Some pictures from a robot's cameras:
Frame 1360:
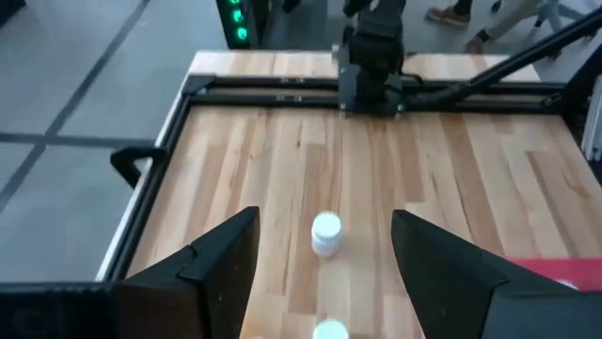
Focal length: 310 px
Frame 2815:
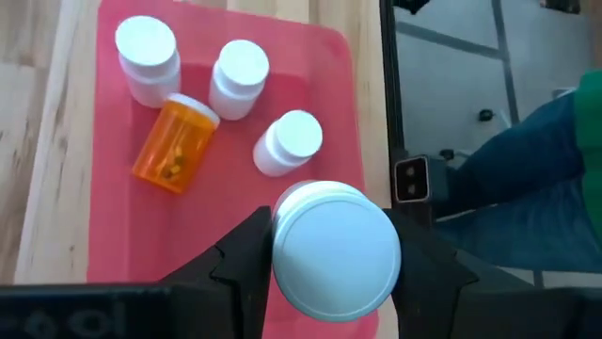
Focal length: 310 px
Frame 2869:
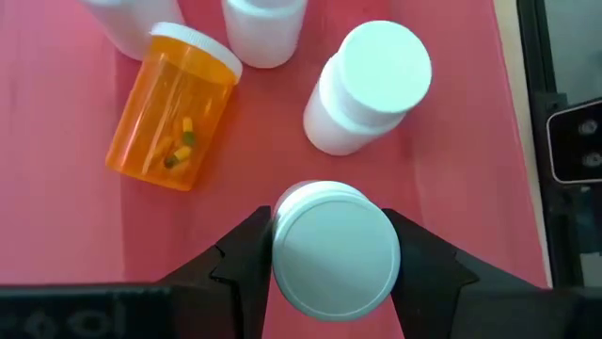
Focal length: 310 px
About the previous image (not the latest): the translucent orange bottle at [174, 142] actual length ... 7 centimetres
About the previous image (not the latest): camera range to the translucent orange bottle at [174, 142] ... 23 centimetres
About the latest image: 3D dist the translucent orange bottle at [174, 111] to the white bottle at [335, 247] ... 10 centimetres
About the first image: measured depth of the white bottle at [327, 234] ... 39 centimetres
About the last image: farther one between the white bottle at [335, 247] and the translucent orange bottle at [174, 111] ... The translucent orange bottle
